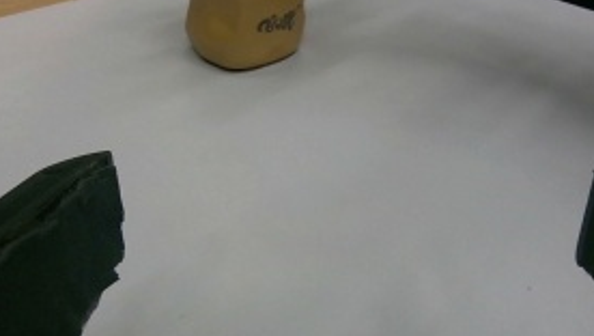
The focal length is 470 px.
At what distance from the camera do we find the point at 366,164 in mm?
259

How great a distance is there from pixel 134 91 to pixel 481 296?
0.226m

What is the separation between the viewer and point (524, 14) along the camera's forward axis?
0.467 m

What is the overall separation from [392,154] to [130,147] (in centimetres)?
14.5

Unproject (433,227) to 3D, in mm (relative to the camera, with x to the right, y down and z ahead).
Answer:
(67, 29, 228)

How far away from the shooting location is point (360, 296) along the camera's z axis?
0.194 meters

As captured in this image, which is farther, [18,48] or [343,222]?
[18,48]

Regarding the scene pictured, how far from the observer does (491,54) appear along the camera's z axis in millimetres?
385

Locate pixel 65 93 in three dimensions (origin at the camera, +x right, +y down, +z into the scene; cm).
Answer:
(-13.8, -4.5, 28.0)

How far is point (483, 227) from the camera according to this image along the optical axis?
232 mm

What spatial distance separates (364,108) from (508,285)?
0.141m

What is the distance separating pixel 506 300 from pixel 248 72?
212 mm

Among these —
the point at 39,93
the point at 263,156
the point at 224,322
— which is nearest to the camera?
the point at 224,322

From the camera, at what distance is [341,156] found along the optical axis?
0.262 metres

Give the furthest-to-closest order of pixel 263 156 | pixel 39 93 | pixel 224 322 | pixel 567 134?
pixel 567 134 → pixel 39 93 → pixel 263 156 → pixel 224 322

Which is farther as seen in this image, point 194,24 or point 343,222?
point 194,24

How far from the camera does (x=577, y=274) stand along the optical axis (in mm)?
215

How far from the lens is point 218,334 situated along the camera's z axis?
0.175 meters

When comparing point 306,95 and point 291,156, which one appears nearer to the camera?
point 291,156

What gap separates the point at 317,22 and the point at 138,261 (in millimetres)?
273

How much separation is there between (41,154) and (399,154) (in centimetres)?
19.2

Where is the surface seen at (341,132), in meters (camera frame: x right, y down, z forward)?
(0.027, -0.021, 0.280)

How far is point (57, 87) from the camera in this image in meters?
0.285
